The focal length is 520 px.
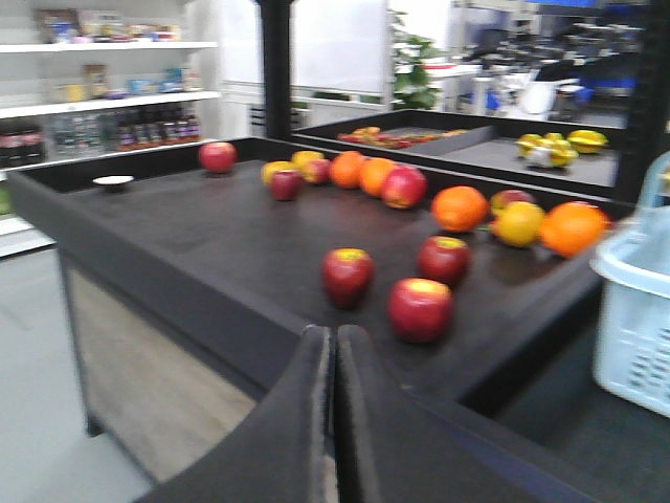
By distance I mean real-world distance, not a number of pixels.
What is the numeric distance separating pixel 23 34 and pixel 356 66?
191.3cm

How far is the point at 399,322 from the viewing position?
0.615 meters

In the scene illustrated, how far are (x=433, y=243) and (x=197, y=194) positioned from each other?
2.402 ft

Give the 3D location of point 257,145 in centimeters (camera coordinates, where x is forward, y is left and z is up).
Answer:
(166.0, 23.5, 29.3)

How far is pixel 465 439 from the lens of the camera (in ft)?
1.313

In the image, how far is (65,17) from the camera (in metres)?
2.852

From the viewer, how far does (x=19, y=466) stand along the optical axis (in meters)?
1.366

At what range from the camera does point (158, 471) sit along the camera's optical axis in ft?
3.693

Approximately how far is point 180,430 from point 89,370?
48.9 cm

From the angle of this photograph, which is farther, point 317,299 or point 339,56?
point 339,56

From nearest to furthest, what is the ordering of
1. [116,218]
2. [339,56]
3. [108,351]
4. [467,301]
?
[467,301] → [116,218] → [108,351] → [339,56]

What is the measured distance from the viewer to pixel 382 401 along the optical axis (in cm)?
8.6

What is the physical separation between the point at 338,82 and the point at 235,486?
2.372 m

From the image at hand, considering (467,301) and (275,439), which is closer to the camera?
(275,439)

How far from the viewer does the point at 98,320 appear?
119.4 centimetres

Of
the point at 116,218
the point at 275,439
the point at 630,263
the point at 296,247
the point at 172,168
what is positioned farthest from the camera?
the point at 172,168

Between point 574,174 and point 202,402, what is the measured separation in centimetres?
111.6

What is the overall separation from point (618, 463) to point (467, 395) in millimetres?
150

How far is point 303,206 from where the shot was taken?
3.872ft

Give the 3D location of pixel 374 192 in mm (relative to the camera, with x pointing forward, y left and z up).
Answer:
(1221, -103, 104)

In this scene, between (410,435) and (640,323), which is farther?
(640,323)

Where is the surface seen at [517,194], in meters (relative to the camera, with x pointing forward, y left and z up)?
(1.008, -0.364, 0.082)

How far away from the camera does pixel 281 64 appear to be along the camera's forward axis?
1.602m
